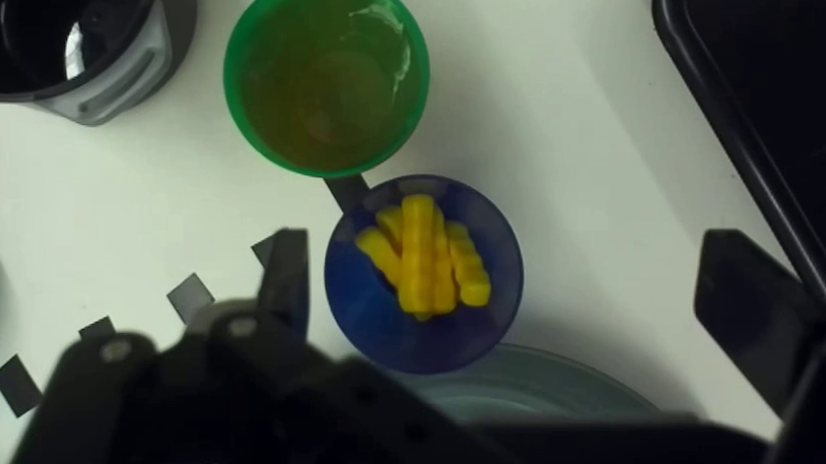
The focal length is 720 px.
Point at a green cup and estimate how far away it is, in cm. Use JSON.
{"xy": [328, 71], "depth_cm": 35.1}
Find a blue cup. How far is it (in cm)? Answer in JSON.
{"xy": [407, 341], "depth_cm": 30.2}
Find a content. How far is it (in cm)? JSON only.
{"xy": [418, 253], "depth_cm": 30.7}
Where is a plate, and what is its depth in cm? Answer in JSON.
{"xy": [545, 385], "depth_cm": 31.8}
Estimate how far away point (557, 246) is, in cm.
35.0
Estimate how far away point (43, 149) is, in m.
0.38
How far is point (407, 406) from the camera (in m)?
0.09
